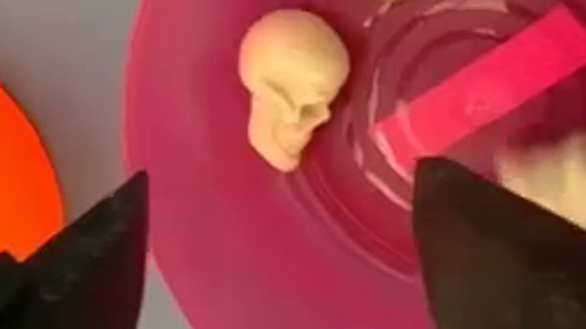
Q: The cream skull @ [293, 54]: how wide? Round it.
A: ~2cm
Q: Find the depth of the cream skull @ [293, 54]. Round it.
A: ~15cm
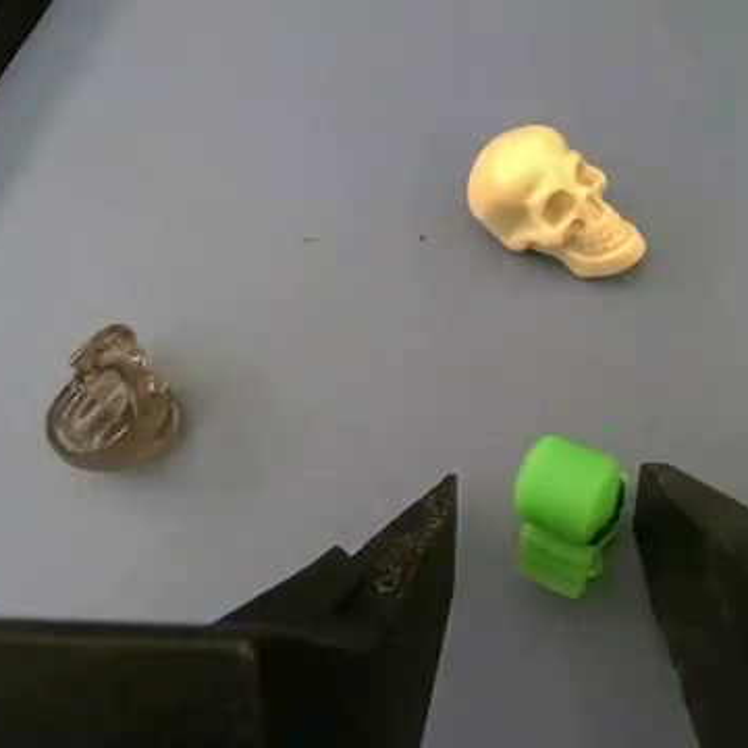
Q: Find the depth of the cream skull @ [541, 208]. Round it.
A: ~12cm
